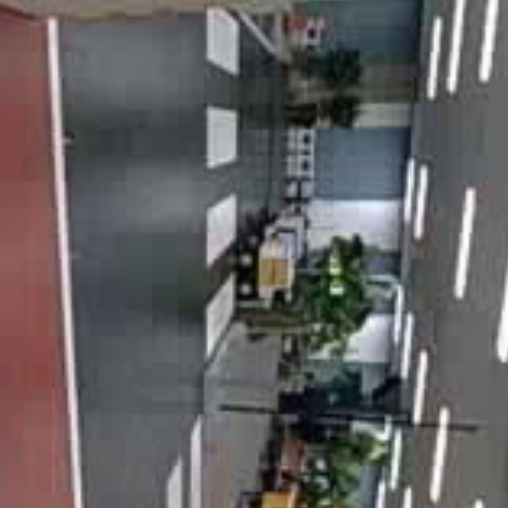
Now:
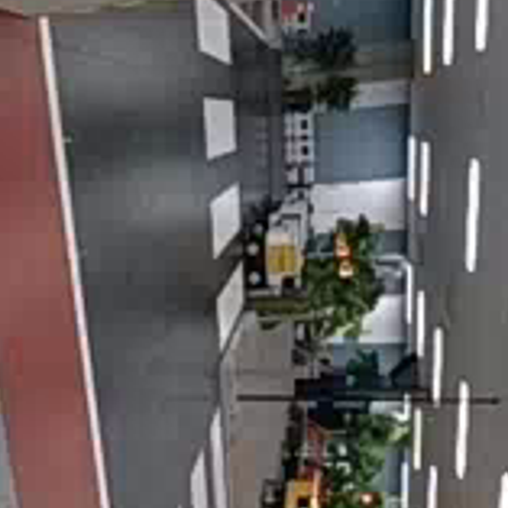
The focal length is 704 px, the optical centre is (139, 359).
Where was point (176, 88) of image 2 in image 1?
[180, 97]
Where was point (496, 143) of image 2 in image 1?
[493, 174]
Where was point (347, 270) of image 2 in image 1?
[338, 288]
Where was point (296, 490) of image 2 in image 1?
[271, 502]
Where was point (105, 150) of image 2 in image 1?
[104, 153]
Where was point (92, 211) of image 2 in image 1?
[87, 215]
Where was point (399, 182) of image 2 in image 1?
[396, 204]
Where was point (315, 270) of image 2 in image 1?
[306, 285]
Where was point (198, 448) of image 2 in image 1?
[177, 455]
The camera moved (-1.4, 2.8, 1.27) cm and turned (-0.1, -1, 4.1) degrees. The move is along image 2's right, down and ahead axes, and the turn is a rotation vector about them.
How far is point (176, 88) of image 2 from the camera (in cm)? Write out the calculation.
Same point in image 1: (180, 97)
Lens distortion: small
Without the rotation = (180, 97) rotated by (0.1, 1, -4.1) degrees = (173, 93)
Parallax in y = 93 - 88 = 5 px, too small to triangulate
Estimated depth ≈ 527.8 cm
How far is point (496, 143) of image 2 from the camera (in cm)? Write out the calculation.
Same point in image 1: (493, 174)
Lens distortion: small
Without the rotation = (493, 174) rotated by (0.1, 1, -4.1) degrees = (494, 146)
Parallax in y = 146 - 143 = 3 px, too small to triangulate
Estimated depth ≈ 691.6 cm
